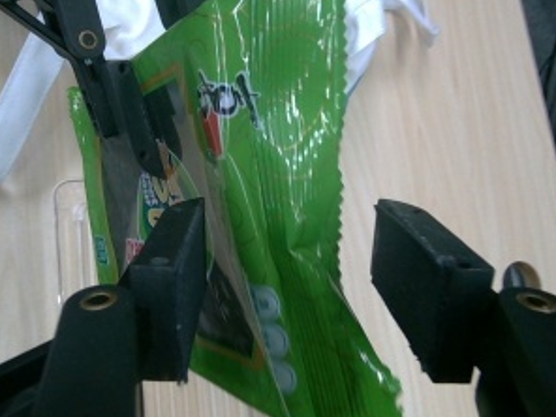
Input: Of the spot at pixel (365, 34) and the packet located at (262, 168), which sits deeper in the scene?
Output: The spot at pixel (365, 34).
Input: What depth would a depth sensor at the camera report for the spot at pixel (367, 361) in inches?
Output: 3.7 in.
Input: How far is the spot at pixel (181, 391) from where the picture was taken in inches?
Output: 12.0 in.
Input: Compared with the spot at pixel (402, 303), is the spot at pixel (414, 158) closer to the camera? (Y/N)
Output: N.
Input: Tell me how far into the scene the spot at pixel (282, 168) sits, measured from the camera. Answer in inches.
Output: 3.8 in.
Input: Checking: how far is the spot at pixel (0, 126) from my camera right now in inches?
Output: 9.5 in.
